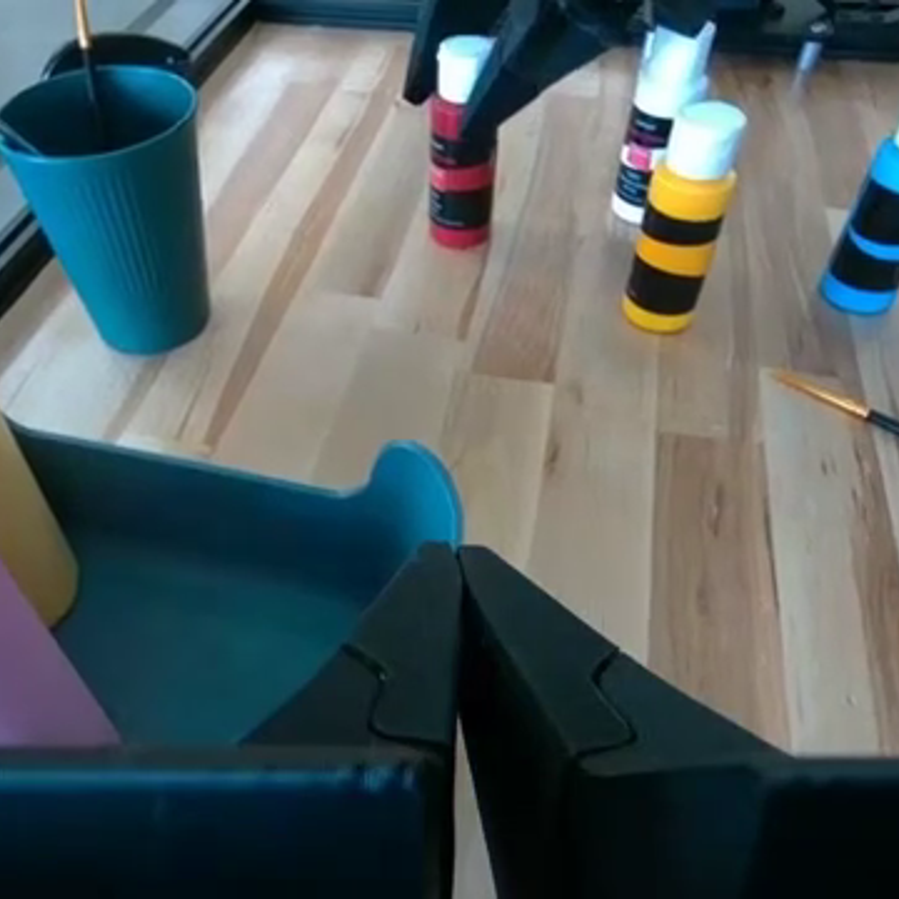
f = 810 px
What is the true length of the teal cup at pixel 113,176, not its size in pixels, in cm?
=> I make the teal cup at pixel 113,176 about 10 centimeters.
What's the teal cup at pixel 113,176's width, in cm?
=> Just about 7 centimeters.
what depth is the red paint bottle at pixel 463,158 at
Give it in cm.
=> About 39 centimeters from the camera.
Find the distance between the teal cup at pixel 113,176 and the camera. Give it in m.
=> 0.30 meters.
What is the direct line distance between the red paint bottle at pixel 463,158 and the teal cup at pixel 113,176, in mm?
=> Approximately 171 millimeters.
